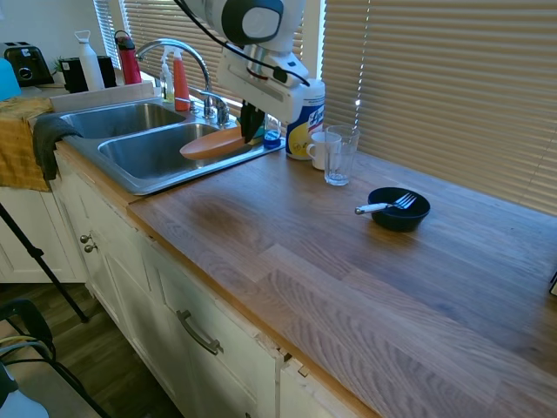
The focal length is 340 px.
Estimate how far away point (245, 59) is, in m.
0.64
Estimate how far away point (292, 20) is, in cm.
59.3
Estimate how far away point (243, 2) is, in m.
0.50
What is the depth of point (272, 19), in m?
0.55
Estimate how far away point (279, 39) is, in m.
0.61
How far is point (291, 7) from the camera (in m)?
0.57
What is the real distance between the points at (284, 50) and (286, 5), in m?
0.07
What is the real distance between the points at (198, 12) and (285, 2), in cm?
14.3
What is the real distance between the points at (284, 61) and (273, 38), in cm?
4.3
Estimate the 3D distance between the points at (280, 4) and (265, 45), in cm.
8.3
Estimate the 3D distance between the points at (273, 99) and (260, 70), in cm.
6.2
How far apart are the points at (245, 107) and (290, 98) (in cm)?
12.5
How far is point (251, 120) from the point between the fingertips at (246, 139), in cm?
5.9
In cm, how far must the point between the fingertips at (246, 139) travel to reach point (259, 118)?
6.7
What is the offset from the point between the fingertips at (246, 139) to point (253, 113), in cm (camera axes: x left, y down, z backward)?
-2.0, -4.3, 5.9
